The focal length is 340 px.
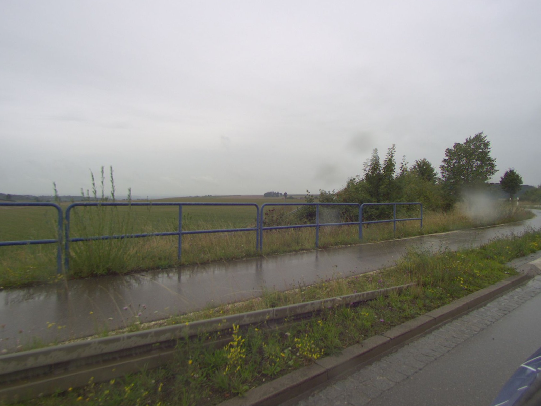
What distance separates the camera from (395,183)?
1569 cm

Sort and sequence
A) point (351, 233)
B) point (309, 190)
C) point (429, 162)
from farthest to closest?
point (429, 162), point (309, 190), point (351, 233)

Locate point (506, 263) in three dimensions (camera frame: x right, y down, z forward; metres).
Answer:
(4.83, 1.19, 7.02)

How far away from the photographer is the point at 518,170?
57900 millimetres

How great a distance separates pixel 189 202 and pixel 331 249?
458 cm

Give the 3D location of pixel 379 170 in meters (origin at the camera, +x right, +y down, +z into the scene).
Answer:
(5.25, -1.52, 16.22)

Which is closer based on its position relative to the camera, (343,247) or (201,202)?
(201,202)

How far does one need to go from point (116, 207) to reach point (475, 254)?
24.7 ft

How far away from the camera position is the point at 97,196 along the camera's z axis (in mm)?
5695

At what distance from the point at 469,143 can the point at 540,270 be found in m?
23.9

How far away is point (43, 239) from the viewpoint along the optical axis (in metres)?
5.19

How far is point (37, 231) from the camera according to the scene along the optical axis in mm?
5191

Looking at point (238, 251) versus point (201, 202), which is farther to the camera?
point (238, 251)

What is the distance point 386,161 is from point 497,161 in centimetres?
1598

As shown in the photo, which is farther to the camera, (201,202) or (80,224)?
(201,202)

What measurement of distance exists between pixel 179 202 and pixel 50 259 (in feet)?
7.68

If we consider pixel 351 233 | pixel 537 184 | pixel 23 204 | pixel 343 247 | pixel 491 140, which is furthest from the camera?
pixel 537 184

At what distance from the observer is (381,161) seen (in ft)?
55.1

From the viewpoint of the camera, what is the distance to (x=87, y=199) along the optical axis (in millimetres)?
5579

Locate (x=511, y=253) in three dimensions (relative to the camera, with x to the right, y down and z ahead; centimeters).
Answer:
(568, 115, 807)

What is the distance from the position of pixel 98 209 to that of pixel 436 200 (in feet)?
71.6

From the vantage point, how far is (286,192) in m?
39.8

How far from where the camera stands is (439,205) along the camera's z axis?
2453cm
